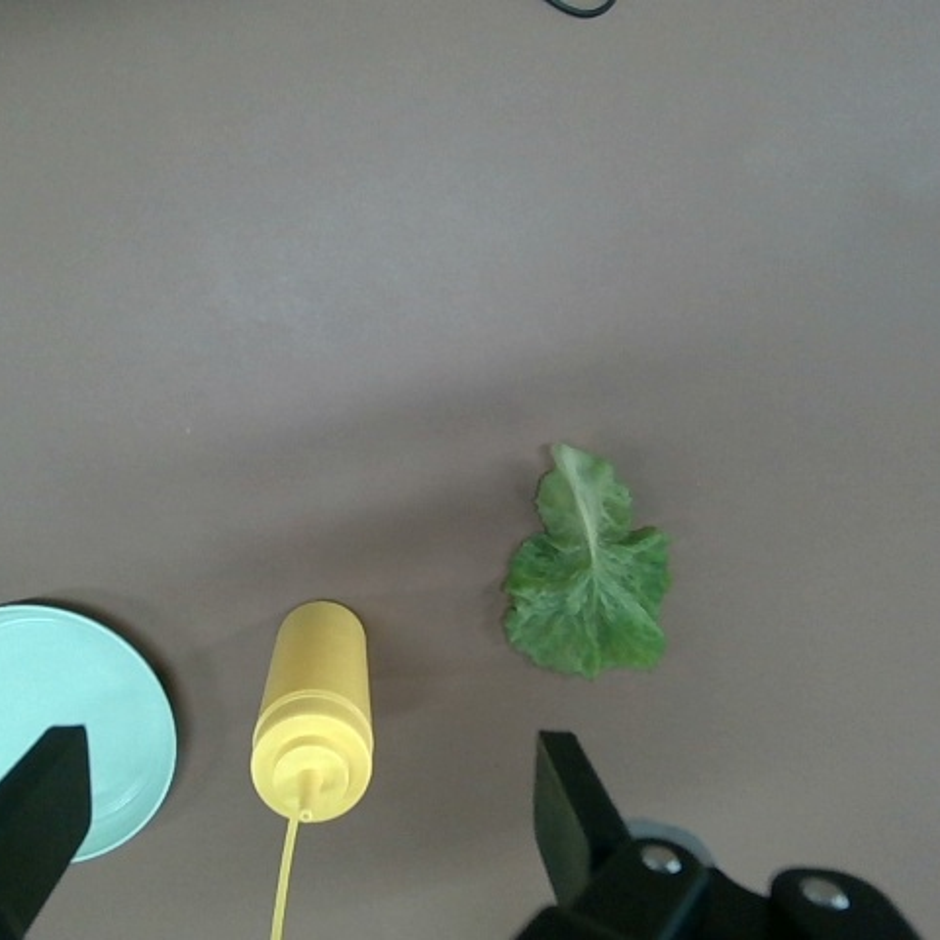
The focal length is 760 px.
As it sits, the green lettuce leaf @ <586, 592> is 3 centimeters tall.
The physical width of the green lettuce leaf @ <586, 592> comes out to 11 centimeters.
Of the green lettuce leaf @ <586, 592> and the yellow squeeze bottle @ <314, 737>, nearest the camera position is the yellow squeeze bottle.
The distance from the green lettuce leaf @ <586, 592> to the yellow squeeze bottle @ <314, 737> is 23 centimeters.
